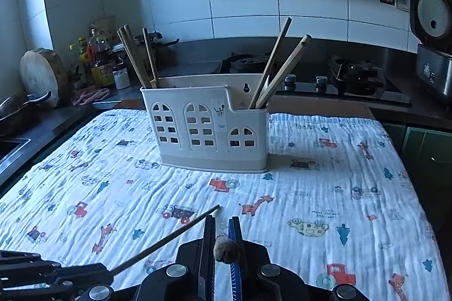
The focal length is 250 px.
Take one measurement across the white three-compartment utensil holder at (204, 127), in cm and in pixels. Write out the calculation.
Actual size ~ 15.5 cm
Opposite edges: (204, 74), (206, 170)
Apparent size = sqrt((206 - 204)**2 + (170 - 74)**2) = 96 px
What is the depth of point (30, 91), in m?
0.917
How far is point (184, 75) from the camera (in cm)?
101.5
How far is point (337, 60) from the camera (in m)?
0.848
